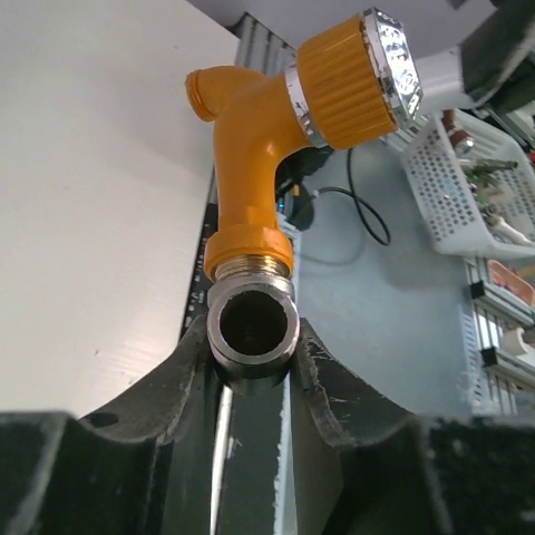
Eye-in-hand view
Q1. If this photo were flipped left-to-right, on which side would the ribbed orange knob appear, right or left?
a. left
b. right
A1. a

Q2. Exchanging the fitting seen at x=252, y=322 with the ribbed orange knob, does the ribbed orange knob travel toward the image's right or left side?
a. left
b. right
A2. a

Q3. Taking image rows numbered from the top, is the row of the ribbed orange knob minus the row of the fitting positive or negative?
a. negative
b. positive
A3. a

